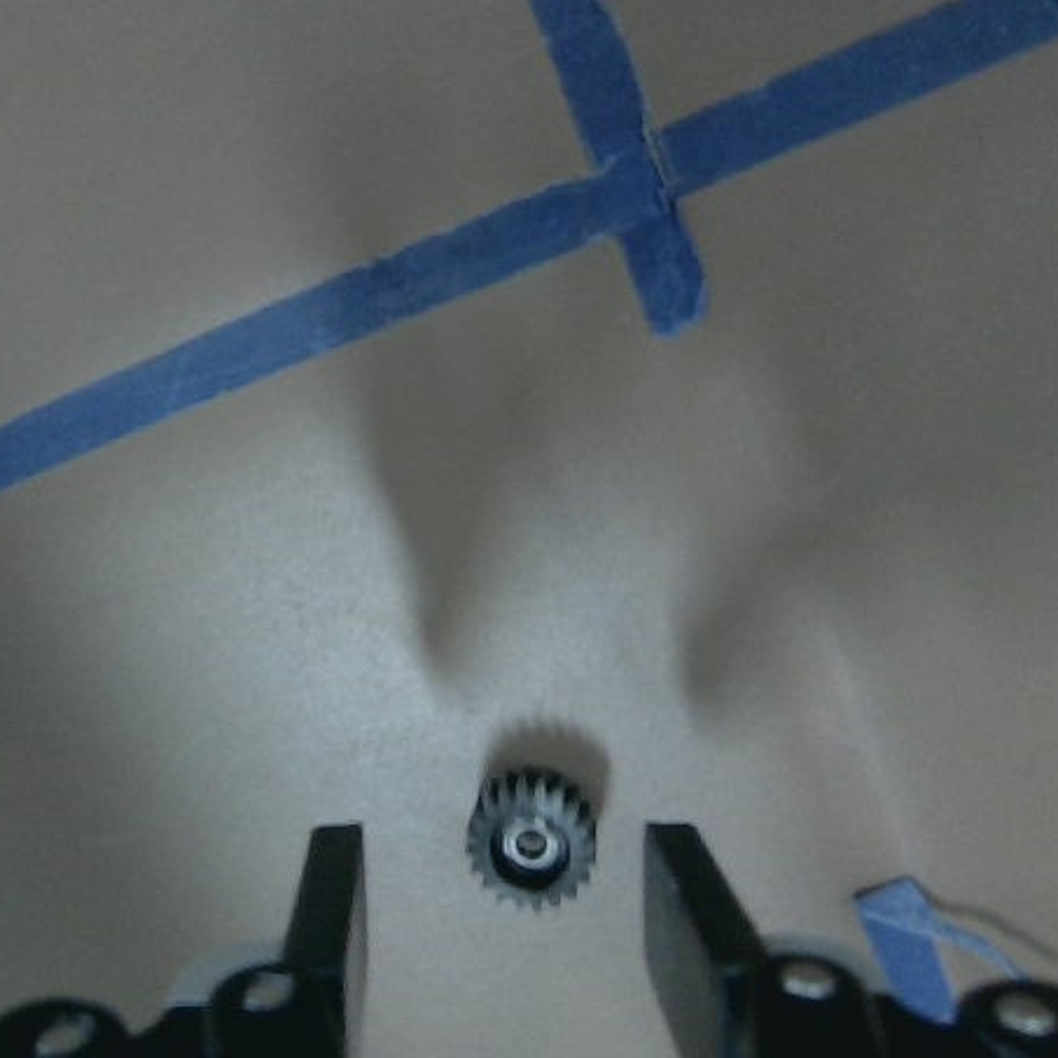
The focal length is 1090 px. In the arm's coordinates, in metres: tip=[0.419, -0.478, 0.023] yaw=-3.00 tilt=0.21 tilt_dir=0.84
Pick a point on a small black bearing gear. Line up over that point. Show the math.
Small black bearing gear: pixel (529, 846)
Going straight down, the gripper lands at: (518, 791)
Error right in the image ≈ 0.002 m
Error up in the image ≈ -0.010 m
Image right, in the arm's axes = (cos(yaw), sin(yaw)) = (cos(-3.00), sin(-3.00)) = (-0.990, -0.141)
Image up, in the arm's axes = (-sin(yaw), cos(yaw)) = (0.141, -0.990)
Move = error right · image right + error up · image up = 0.002 · (-0.990, -0.141) + (-0.010) · (0.141, -0.990) = (-0.003, 0.010) m
Goal = tip + move = (0.419, -0.478) + (-0.003, 0.010) = (0.416, -0.468) m
Length of the move = √((-0.003)² + 0.010²) = 0.010 m
Lined up before moving (within 0.02 m)? 0.010 < 0.02, so yes
